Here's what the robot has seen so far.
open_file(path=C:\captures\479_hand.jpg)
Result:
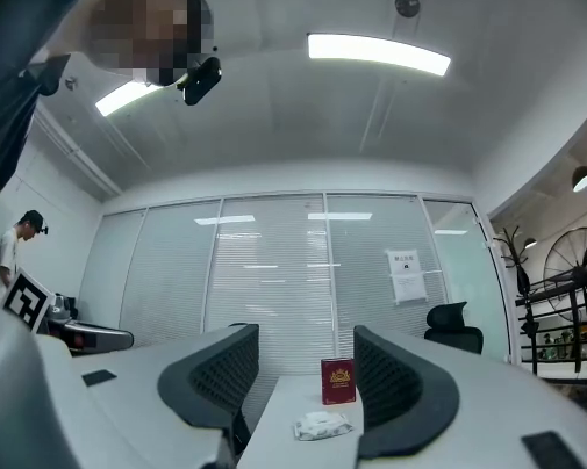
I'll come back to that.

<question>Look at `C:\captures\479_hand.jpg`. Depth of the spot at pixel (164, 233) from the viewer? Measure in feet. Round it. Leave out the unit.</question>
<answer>6</answer>
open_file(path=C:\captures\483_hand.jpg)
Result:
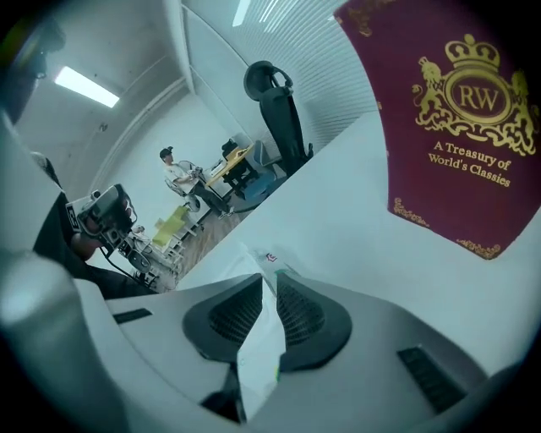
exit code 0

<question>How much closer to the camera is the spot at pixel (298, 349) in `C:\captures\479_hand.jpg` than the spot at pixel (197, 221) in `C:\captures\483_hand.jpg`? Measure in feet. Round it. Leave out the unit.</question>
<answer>6</answer>
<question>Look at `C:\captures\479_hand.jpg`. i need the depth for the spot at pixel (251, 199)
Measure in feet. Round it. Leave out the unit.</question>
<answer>6</answer>
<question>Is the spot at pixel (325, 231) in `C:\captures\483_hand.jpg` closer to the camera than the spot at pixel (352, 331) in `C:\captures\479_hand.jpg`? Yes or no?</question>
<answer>yes</answer>
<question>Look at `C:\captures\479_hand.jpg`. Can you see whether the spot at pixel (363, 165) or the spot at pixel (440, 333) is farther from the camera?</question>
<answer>spot at pixel (363, 165)</answer>
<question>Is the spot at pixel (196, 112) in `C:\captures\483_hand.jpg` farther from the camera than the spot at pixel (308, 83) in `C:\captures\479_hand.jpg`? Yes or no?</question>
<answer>yes</answer>
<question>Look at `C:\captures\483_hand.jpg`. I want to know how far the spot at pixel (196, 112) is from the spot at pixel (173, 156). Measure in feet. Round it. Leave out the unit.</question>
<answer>4</answer>
